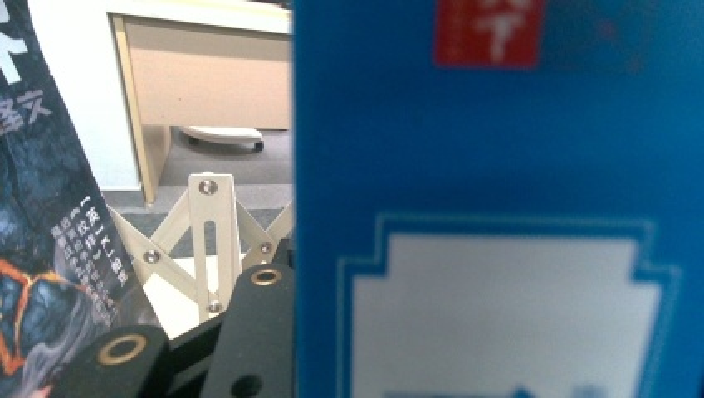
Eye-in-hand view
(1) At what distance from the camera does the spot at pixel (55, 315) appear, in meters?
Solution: about 0.152 meters
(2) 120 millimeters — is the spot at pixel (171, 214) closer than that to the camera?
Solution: no
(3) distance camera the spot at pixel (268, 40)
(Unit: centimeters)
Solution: about 124.4 centimeters
